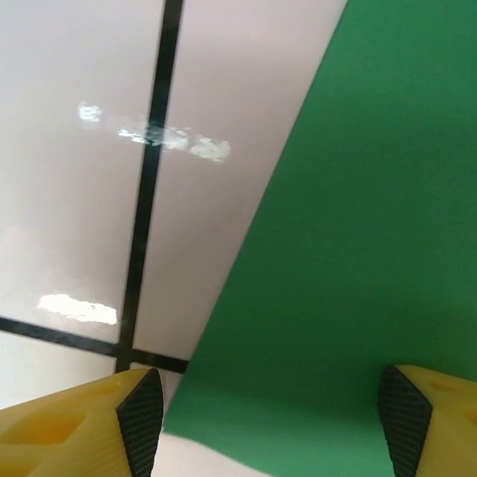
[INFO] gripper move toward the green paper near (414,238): Right: 0.03 meters / up: 0.04 meters / forward: 0.01 meters.
